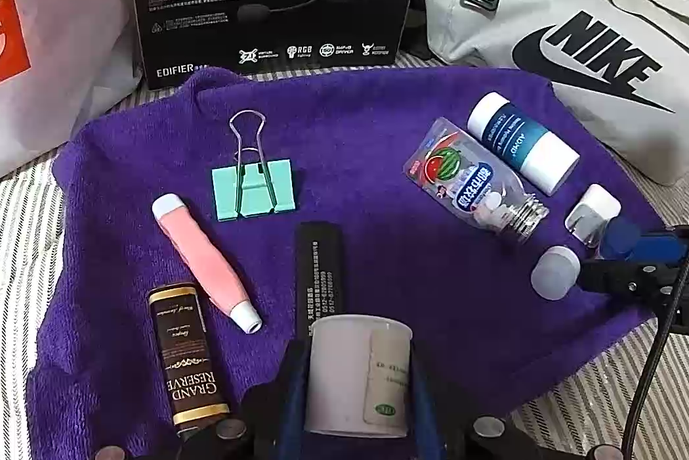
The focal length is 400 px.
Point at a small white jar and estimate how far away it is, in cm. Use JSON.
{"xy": [344, 375], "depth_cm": 9.9}
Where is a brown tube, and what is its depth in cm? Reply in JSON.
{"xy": [186, 359], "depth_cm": 14.8}
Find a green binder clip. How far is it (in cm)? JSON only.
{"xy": [253, 188], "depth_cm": 20.0}
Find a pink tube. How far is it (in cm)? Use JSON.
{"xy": [209, 263], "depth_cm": 17.4}
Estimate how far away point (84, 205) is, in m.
0.16
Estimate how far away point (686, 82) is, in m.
0.23
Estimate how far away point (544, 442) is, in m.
0.16
